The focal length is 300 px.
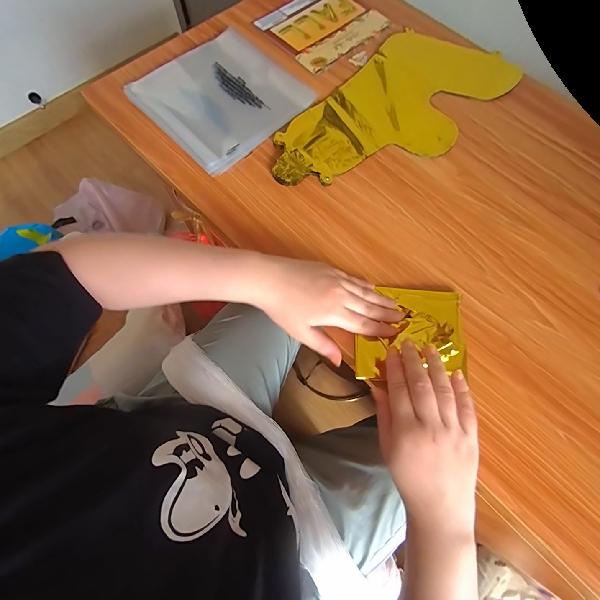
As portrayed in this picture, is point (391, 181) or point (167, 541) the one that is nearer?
point (167, 541)

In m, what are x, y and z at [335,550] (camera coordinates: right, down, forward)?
(0.074, 0.523, 0.623)

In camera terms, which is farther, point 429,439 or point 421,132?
point 421,132

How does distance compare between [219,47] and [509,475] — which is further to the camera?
[219,47]

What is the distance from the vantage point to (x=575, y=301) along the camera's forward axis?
364 millimetres

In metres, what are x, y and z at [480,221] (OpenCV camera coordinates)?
(0.243, -0.105, 0.399)

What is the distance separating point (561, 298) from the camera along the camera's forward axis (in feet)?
1.20

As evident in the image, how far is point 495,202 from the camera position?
411mm

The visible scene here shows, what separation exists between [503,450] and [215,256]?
1.217 feet

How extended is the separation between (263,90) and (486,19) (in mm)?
842

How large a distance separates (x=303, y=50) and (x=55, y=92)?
1.85m

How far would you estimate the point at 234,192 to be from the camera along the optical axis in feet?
1.33

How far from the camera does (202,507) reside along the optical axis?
0.27 meters

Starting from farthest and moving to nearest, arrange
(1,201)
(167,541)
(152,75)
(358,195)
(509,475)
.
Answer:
1. (1,201)
2. (152,75)
3. (358,195)
4. (509,475)
5. (167,541)

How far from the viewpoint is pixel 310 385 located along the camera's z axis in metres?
1.05

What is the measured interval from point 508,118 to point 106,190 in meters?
1.16

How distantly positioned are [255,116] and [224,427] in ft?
1.52

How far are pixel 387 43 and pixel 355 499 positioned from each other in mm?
730

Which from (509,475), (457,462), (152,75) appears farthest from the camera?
(152,75)

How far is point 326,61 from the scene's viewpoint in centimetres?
48.5

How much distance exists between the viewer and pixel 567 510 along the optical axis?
0.968 feet

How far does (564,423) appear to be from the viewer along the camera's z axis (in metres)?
0.32

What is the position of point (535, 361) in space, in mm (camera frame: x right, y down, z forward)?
(272, 71, 344)
